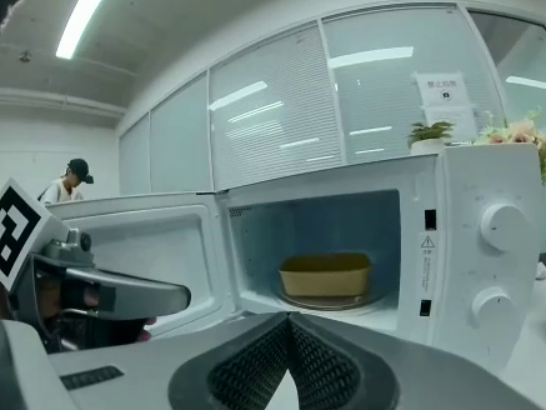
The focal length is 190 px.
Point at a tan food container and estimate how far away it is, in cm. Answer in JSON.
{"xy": [325, 275], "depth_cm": 30.2}
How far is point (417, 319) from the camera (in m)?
0.187
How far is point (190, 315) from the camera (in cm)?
28.4
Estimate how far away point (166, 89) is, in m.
1.722
